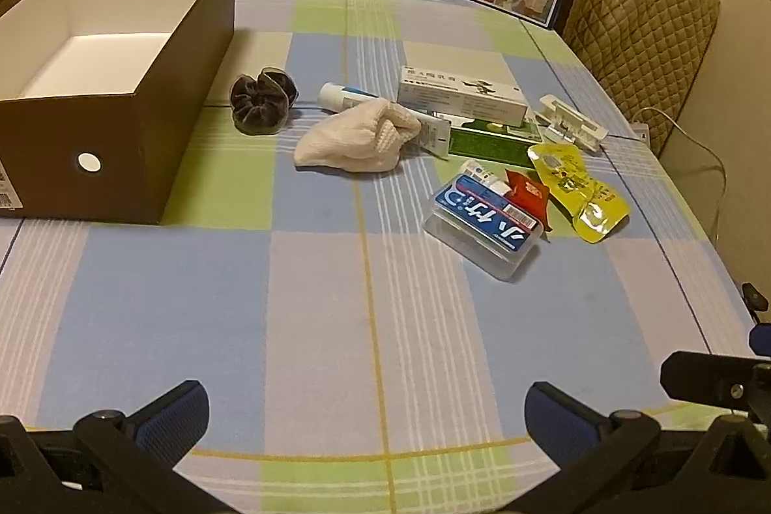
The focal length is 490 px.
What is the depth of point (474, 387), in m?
0.289
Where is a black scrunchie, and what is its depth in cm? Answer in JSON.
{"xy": [261, 100], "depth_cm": 41.8}
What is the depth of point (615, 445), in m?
0.079
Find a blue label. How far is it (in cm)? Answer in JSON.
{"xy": [486, 223], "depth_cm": 34.0}
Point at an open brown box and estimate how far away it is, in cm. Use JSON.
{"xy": [133, 115], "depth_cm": 25.9}
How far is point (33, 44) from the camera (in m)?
0.415
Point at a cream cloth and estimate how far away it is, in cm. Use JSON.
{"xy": [358, 136], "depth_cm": 36.5}
